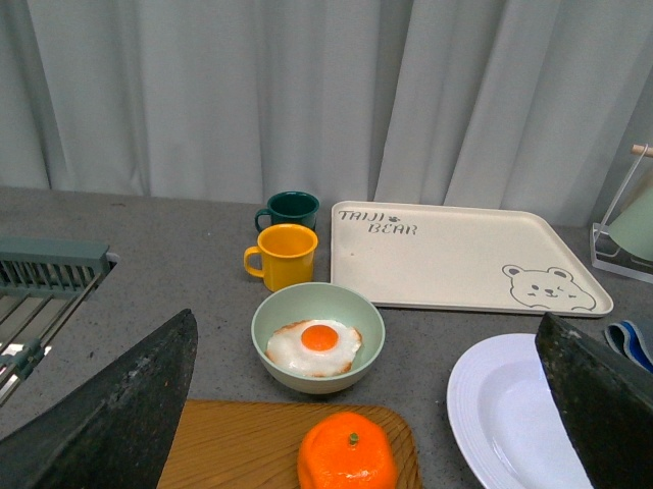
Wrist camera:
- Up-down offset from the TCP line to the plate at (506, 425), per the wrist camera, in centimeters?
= 27.3 down
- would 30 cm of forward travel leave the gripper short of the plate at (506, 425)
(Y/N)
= N
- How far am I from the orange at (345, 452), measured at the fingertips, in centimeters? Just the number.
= 22.8
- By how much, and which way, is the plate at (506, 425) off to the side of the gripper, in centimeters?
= 16.4 right
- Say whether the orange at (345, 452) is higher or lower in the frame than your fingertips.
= lower
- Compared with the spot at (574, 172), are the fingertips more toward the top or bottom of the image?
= bottom
